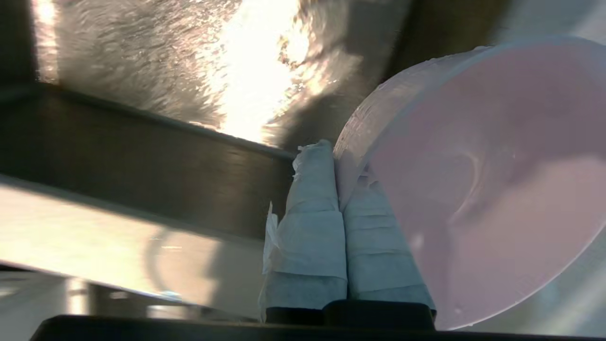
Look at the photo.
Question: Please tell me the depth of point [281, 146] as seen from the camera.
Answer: Point [281, 146] sits about 49.5 centimeters away.

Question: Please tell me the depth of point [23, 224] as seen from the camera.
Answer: Point [23, 224] sits about 30.6 centimeters away.

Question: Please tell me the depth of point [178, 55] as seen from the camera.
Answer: Point [178, 55] sits about 44.9 centimeters away.

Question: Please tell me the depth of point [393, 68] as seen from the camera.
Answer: Point [393, 68] sits about 44.1 centimeters away.

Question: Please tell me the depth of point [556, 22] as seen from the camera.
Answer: Point [556, 22] sits about 21.6 centimeters away.

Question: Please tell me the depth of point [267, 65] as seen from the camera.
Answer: Point [267, 65] sits about 45.0 centimeters away.

